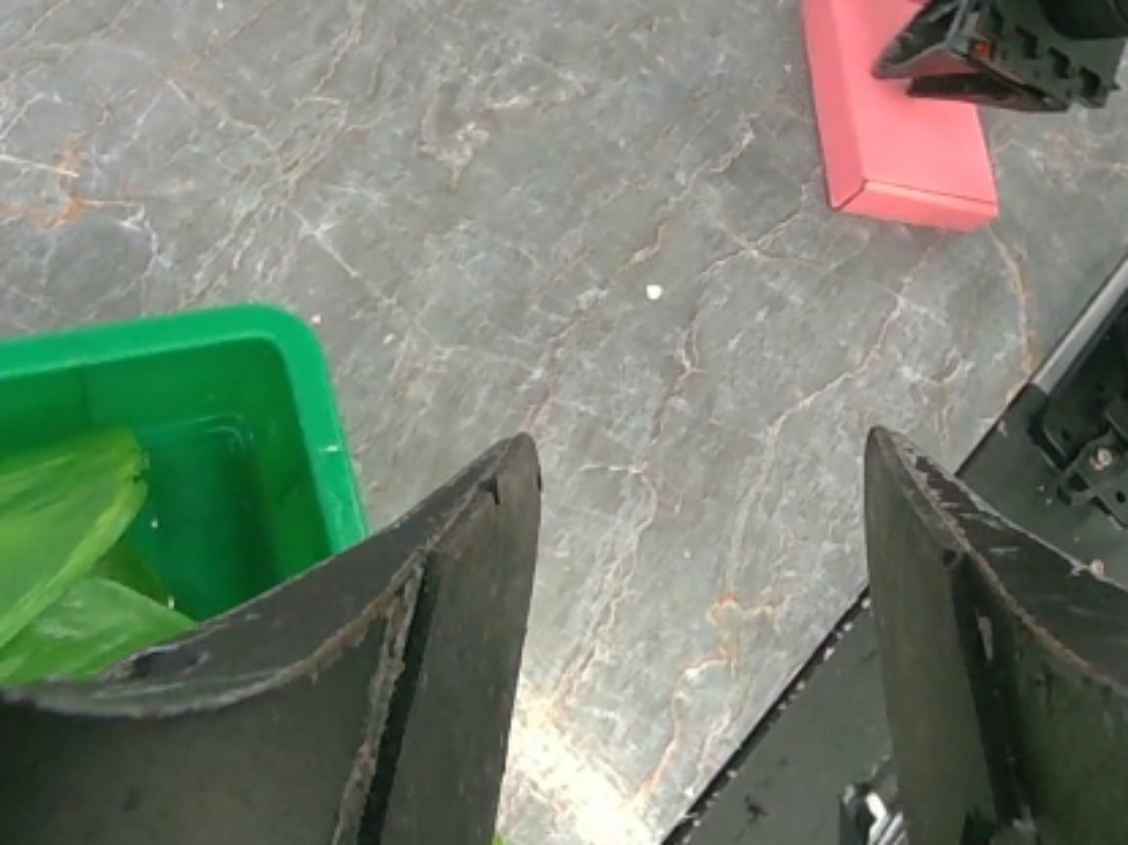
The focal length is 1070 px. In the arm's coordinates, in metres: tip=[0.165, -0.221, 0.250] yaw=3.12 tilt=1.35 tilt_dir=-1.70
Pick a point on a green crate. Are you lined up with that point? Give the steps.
Green crate: at (221, 389)
Spot straight below the gripper: (392, 680)
Error right in the image ≈ -0.067 m
Error up in the image ≈ 0.079 m
Image right, in the arm's axes = (cos(yaw), sin(yaw)) = (cos(3.12), sin(3.12)) = (-1.000, 0.022)
Image up, in the arm's axes = (-sin(yaw), cos(yaw)) = (-0.022, -1.000)
Move = error right * image right + error up * image up = -0.067 * (-1.000, 0.022) + 0.079 * (-0.022, -1.000) = (0.065, -0.080) m
Target = tip + move = (0.165, -0.221) + (0.065, -0.080) = (0.230, -0.301) m
Length of the move = sqrt(0.065^2 + (-0.080)^2) = 0.103 m
Lined up (within 0.02 m)? 0.103 >= 0.02, so no
